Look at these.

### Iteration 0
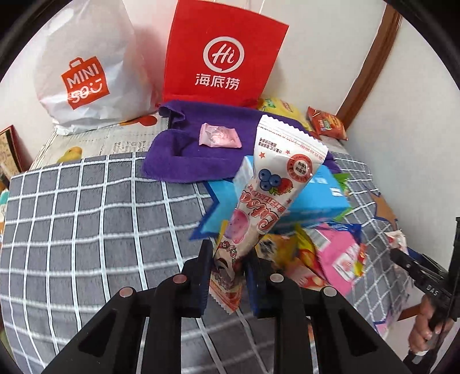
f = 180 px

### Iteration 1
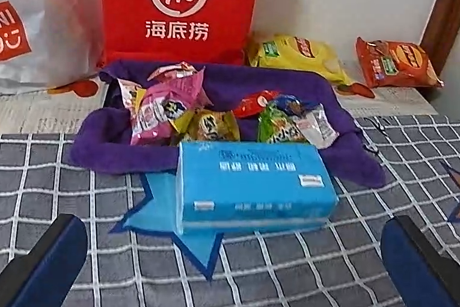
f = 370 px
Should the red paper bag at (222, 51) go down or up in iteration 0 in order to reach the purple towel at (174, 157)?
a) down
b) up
a
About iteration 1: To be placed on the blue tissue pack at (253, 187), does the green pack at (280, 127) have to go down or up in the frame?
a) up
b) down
b
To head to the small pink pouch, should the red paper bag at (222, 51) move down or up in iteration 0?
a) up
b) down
b
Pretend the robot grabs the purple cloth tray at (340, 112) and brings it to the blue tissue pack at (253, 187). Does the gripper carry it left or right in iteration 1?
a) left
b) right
a
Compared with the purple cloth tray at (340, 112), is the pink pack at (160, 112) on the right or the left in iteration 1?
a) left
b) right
a
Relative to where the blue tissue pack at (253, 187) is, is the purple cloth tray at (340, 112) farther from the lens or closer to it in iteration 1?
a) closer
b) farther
b
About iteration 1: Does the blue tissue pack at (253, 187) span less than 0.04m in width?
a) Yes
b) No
b
